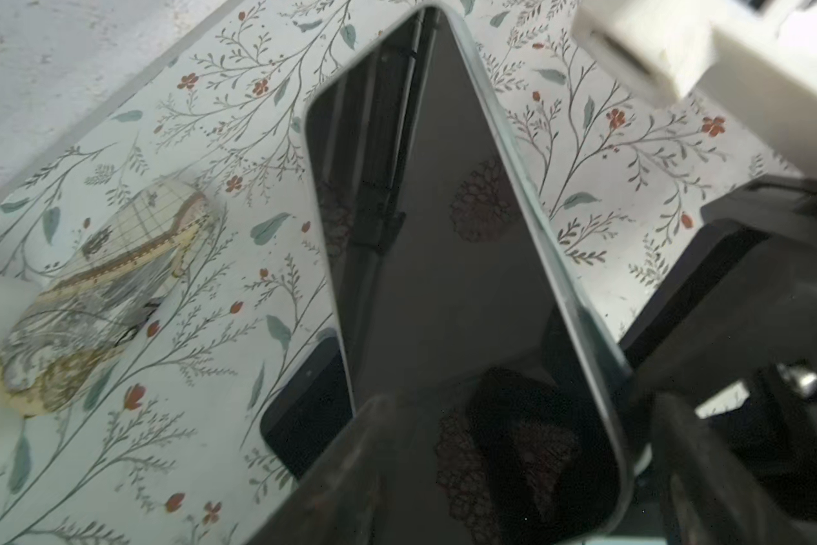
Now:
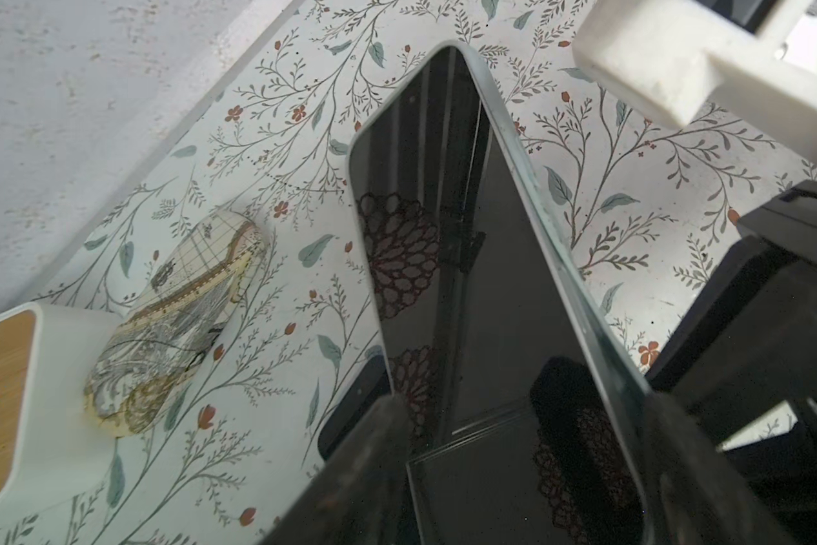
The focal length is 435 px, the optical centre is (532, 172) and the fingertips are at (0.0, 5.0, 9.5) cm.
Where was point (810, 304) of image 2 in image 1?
[789, 273]
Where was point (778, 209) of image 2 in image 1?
[743, 198]
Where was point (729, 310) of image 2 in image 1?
[702, 286]
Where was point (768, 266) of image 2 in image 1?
[740, 245]
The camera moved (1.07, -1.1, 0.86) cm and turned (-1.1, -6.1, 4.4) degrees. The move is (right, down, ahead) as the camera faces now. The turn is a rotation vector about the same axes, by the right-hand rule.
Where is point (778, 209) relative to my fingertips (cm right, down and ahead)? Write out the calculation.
Match in image 1: (743, 198)
Lens distortion: small
With the camera's turn undone = (743, 198) rotated by (1.1, 6.1, -4.4) degrees = (805, 172)
Parallax in y = 172 - 209 = -37 px
Pixels from centre = 172 - 172 = 0 px
Depth = (focal length * move down - pixels from centre * move ahead) / parallax = (435 * (-1.1) - 0 * 0.86) / (-37) = (-478.5 - 0) / (-37) = -478.5 / (-37) = 12.9 cm
Right of the camera = (x - centre x) * depth / focal length = (778 - 532) * 12.9 / 435 = 7.3 cm
Down from the camera = (y - centre y) * depth / focal length = (209 - 172) * 12.9 / 435 = 1.1 cm
Offset = (right, down, depth) - fingertips = (7.3, 1.1, 12.9) - (0.0, 5.0, 9.5) = (7.3, -3.9, 3.4) cm
Between the fingers? no
